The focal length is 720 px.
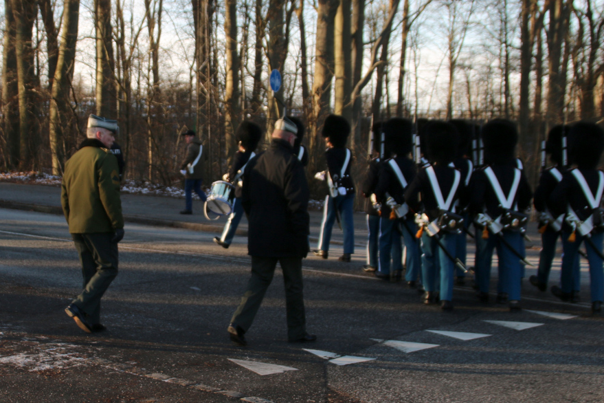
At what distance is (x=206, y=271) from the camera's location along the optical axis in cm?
950

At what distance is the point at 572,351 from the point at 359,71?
14806 mm

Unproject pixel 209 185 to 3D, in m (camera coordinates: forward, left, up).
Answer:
(22.93, 2.97, 0.52)

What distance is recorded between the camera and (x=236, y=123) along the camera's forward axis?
2142cm

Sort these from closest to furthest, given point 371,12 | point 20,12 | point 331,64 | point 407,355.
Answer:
1. point 407,355
2. point 331,64
3. point 20,12
4. point 371,12

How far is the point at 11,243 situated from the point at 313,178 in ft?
30.0

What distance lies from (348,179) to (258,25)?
43.8 feet

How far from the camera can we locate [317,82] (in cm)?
1899

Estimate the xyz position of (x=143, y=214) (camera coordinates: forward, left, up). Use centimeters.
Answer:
(1610, 354, -30)

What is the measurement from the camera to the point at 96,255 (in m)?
6.23

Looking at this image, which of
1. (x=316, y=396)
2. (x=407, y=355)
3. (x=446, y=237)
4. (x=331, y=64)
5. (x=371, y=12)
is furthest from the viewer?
(x=371, y=12)

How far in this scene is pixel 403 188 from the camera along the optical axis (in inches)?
352

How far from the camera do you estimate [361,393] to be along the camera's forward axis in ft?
16.0

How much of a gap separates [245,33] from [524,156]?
1005 cm

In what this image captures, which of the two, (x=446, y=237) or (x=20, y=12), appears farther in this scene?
(x=20, y=12)

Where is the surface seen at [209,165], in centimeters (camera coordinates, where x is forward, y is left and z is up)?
(2258, 292, 114)

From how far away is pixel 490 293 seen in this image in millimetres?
8721

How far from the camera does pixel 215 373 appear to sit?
5.22m

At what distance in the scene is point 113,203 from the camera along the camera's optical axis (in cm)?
612

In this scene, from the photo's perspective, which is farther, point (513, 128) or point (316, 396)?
point (513, 128)

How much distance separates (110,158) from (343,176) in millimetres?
4881

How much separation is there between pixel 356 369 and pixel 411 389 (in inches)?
21.8

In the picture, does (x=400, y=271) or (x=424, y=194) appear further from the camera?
(x=400, y=271)
